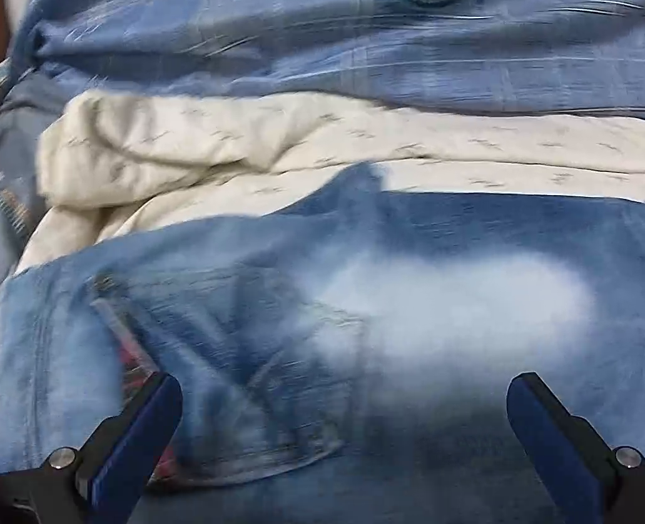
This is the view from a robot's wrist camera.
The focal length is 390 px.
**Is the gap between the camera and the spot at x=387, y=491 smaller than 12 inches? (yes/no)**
yes

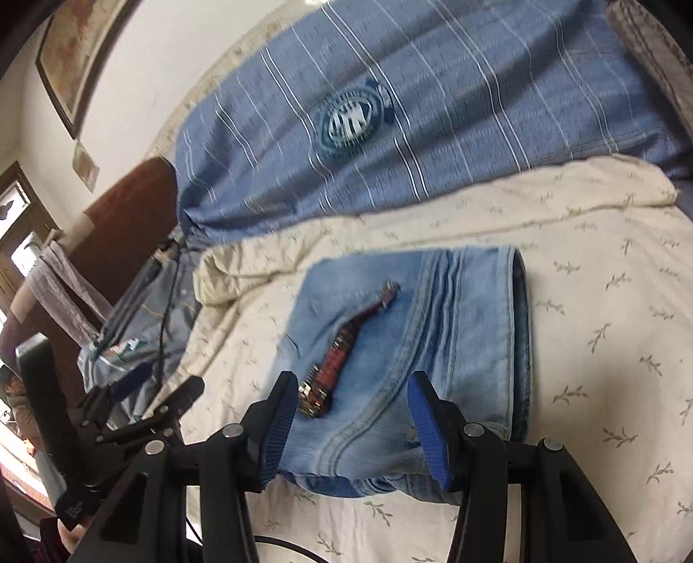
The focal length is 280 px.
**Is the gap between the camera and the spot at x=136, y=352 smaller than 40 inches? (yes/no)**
yes

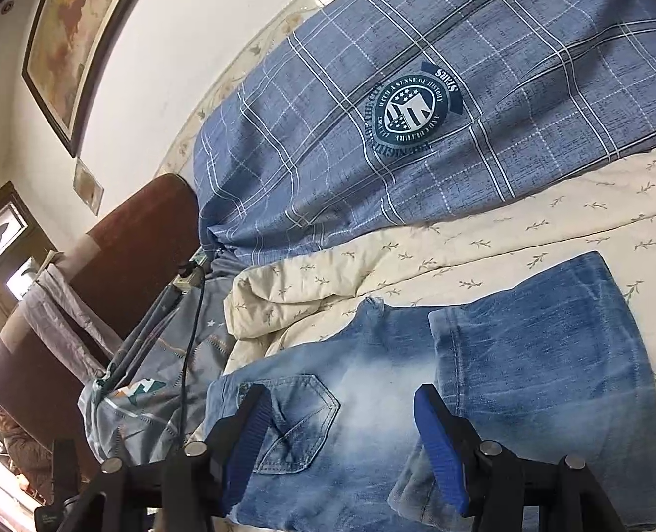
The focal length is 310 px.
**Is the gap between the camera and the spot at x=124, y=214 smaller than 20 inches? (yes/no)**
no

